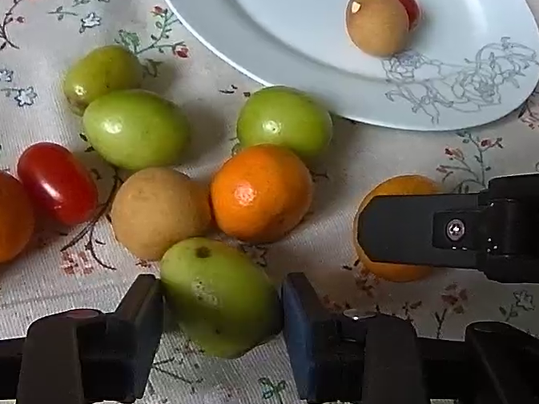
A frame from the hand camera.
Would 'it's to the right of the cherry tomato at column 57, row 182' be a correct hint for locating the green fruit at column 220, row 295 in this photo? yes
Tapping the cherry tomato at column 57, row 182 on its left side as the camera sees it: will that move the cherry tomato at column 57, row 182 away from the green fruit at column 220, row 295? no
Which side of the tan round fruit at column 377, row 22 do I nudge, right or left, so it ends up farther from the middle of the image? left
